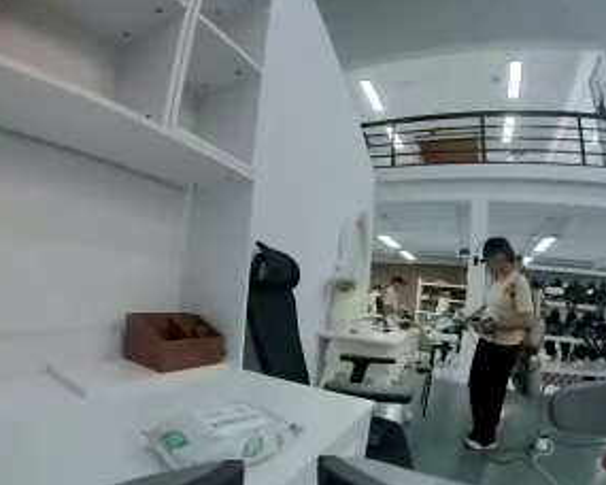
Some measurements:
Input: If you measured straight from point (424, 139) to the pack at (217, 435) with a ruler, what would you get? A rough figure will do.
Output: ~4.8 m.
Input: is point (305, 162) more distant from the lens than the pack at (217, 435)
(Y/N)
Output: Y.
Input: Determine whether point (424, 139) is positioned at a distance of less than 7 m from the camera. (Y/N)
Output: Y.
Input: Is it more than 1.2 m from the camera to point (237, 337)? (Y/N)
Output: N.
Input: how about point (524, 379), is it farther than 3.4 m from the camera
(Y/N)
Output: N.
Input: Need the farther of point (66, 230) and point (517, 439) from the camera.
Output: Point (517, 439).
